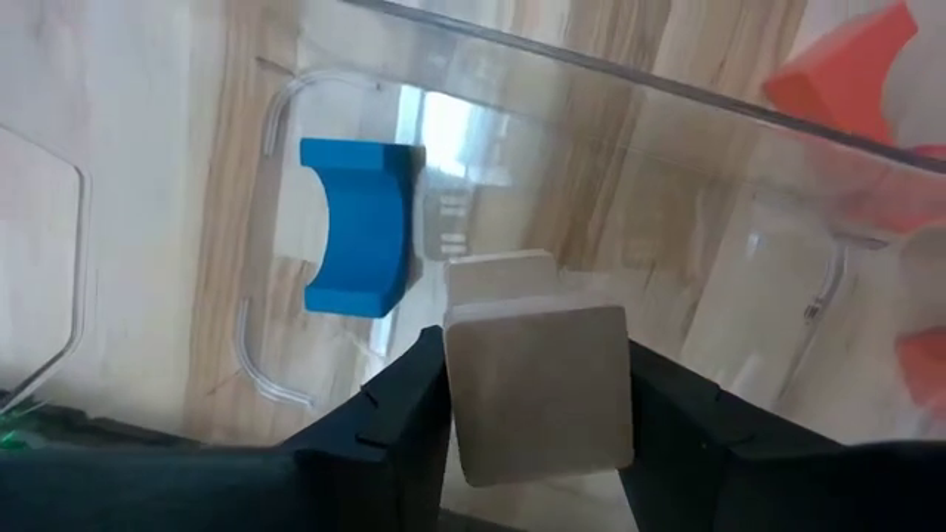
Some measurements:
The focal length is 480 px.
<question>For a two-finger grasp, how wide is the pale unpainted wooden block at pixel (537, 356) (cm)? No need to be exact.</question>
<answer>About 3 cm</answer>
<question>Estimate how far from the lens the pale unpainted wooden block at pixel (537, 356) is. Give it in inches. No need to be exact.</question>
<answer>About 3 in</answer>
